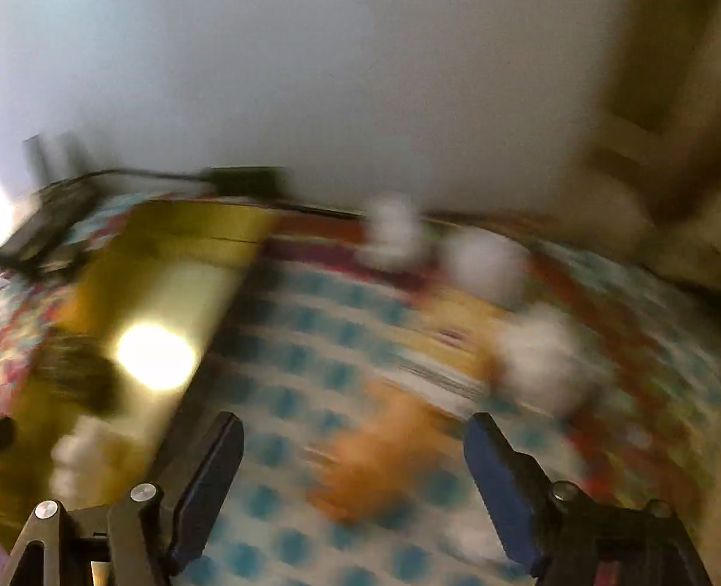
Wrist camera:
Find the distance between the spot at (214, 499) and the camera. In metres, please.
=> 0.076 m
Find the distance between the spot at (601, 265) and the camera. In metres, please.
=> 0.282 m
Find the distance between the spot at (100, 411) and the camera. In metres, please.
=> 0.227 m
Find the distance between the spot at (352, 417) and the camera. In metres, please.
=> 0.226 m
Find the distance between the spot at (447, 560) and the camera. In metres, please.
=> 0.166 m
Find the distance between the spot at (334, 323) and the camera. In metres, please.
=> 0.270 m
